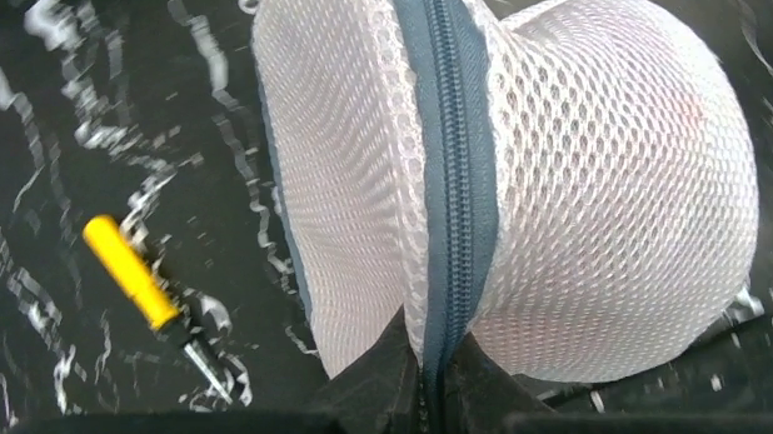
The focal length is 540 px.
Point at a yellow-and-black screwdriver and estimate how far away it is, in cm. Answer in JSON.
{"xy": [135, 278], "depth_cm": 34.3}
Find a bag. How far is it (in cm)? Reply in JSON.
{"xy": [514, 165], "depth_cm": 10.3}
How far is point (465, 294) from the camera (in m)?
0.100
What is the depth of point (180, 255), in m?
0.357
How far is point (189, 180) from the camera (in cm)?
35.3
